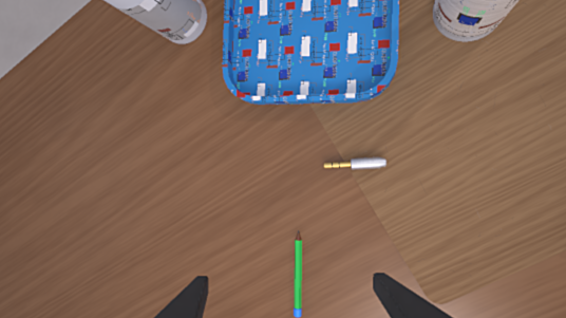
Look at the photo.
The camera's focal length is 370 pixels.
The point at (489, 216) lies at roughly 381 mm from the camera.
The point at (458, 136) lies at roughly 389 mm from the camera.
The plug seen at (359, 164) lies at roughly 400 mm from the camera.
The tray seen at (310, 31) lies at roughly 425 mm from the camera.
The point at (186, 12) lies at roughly 417 mm from the camera.
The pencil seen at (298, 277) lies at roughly 420 mm from the camera.
